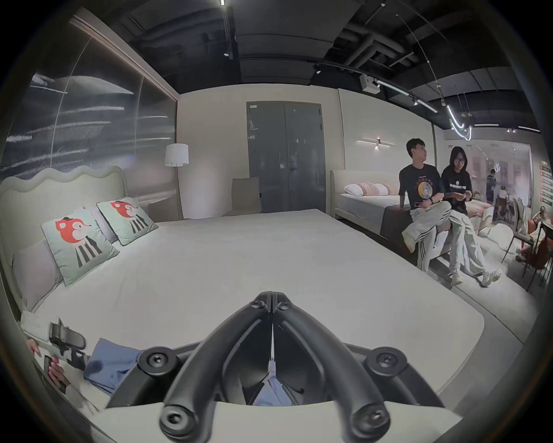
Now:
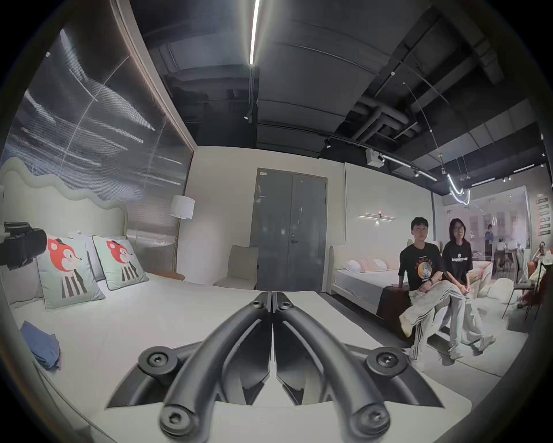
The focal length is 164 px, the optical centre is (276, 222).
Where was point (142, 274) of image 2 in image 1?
[150, 222]
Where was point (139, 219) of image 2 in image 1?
[137, 177]
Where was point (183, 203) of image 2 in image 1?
[177, 150]
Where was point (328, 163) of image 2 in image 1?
[320, 90]
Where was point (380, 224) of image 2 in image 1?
[379, 149]
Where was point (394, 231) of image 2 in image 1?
[394, 156]
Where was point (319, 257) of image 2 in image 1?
[320, 185]
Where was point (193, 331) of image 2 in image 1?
[205, 251]
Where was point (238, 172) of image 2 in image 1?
[226, 110]
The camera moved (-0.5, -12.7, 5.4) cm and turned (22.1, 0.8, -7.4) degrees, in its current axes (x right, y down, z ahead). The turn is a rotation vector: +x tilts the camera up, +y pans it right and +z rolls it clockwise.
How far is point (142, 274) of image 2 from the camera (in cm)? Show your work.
In image 1: (150, 222)
Lens distortion: too large to triangulate
Depth ≈ 95.6 cm
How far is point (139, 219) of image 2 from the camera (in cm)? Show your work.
In image 1: (137, 177)
Lens distortion: too large to triangulate
Depth ≈ 154.8 cm
